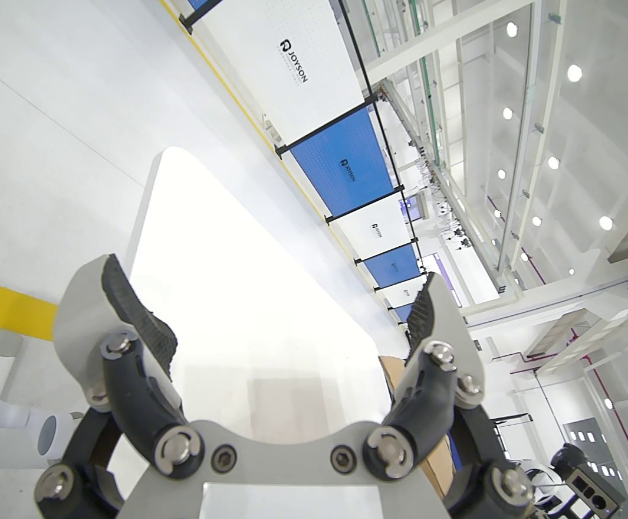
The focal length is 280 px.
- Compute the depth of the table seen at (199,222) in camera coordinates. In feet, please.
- 1.0 feet
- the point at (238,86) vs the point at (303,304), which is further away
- the point at (238,86)
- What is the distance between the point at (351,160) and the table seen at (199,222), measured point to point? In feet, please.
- 10.8 feet
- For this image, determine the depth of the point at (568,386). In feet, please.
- 23.5 feet
